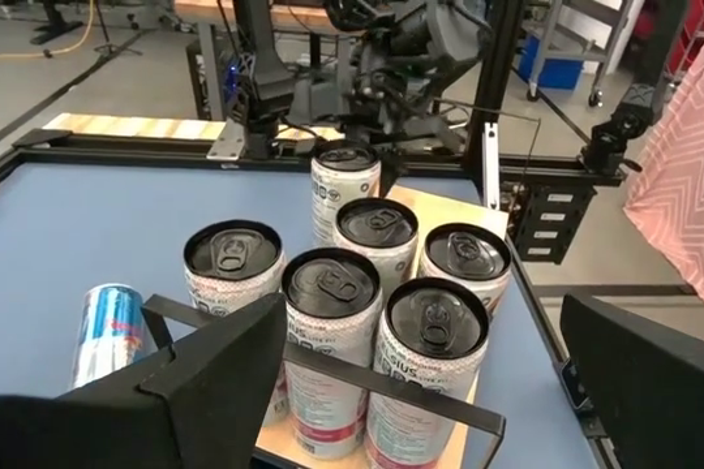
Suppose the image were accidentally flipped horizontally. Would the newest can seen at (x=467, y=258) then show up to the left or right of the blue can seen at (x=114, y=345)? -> left
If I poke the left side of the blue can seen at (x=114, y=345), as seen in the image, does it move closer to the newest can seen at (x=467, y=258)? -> yes
